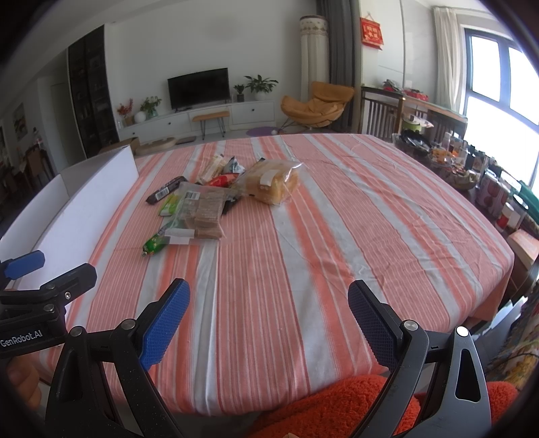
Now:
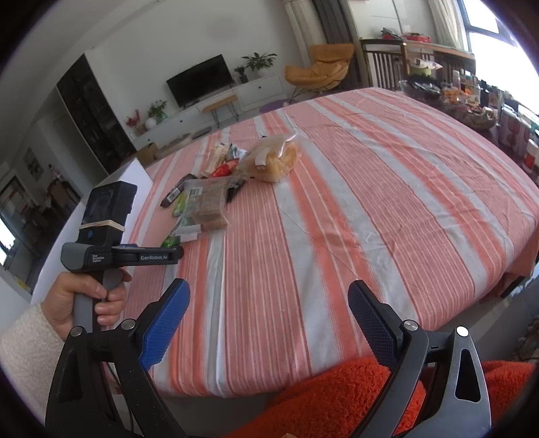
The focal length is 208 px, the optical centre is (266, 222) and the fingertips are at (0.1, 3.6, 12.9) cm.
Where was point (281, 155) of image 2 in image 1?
[287, 180]
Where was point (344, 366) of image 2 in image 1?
[346, 382]
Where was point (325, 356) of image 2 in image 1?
[323, 375]
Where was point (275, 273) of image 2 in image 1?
[273, 292]
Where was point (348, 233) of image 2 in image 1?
[343, 264]
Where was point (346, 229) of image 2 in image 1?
[341, 260]
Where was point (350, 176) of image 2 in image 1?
[344, 213]
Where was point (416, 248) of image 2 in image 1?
[402, 284]
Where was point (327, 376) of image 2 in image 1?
[332, 392]
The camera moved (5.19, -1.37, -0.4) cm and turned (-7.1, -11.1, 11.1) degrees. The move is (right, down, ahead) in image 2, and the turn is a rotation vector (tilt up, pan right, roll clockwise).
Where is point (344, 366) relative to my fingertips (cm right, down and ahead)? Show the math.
Same point in image 1: (346, 382)
Lens distortion: too large to triangulate
Depth ≈ 12.8 cm
Right of the camera ≈ 6.2 cm
Down from the camera ≈ 11.4 cm
Offset = (right, down, depth) - fingertips = (6.2, 11.4, 12.8) - (0.1, 3.6, 12.9) = (6.1, 7.8, -0.1) cm
Between the fingers? no
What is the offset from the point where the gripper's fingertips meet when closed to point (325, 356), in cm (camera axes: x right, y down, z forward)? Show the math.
Same point in image 1: (323, 375)
Lens distortion: too large to triangulate
Depth ≈ 15.0 cm
Right of the camera ≈ 5.2 cm
Down from the camera ≈ 11.7 cm
Offset = (right, down, depth) - fingertips = (5.2, 11.7, 15.0) - (0.1, 3.6, 12.9) = (5.1, 8.1, 2.1) cm
Between the fingers? no
